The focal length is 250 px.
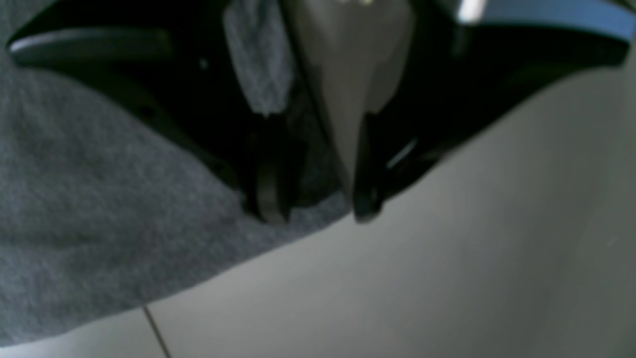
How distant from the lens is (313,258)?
5.22 inches

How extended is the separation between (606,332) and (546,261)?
0.079 metres

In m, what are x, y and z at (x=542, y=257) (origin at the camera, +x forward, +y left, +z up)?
(0.138, -0.116, -0.041)

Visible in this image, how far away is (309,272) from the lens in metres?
0.134

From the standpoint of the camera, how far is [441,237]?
0.133m

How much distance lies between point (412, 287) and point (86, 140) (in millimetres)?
167

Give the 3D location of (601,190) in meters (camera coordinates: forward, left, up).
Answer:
(0.135, -0.147, -0.007)

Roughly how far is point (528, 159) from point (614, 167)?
0.052 meters

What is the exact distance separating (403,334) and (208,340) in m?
0.101

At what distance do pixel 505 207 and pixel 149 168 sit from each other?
0.562 feet

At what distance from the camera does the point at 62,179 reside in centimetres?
11.7

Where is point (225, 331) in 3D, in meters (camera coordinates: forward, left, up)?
(0.137, 0.047, -0.079)

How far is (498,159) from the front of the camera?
129 millimetres

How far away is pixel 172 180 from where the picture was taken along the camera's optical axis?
0.393 ft

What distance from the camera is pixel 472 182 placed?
0.425ft

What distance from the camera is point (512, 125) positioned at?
0.127 m

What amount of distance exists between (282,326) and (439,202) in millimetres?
104

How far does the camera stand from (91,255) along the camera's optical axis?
0.406ft
